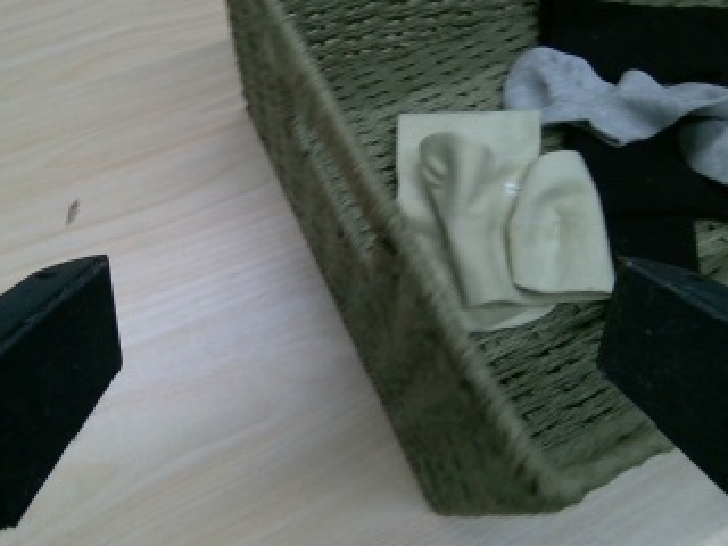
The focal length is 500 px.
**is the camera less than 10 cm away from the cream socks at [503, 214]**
no

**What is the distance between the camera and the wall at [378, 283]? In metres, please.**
0.174 m

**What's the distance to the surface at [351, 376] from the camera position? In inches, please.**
9.5 in

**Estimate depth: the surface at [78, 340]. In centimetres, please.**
7.5 cm

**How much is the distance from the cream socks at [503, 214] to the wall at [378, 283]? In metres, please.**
0.110 m

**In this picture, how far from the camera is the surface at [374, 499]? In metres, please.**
0.219 m

